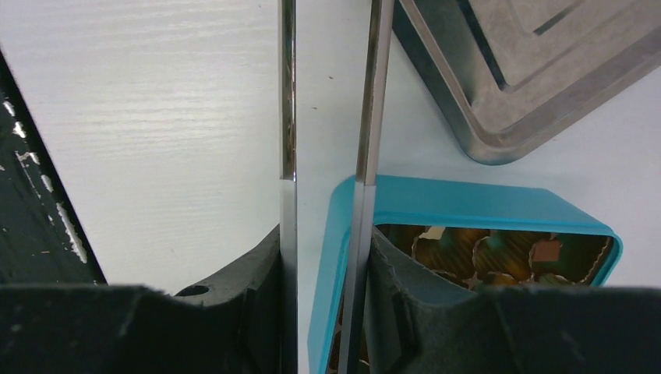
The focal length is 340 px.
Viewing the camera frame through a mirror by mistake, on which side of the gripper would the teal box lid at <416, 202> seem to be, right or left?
left
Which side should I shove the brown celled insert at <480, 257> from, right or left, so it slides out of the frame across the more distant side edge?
right
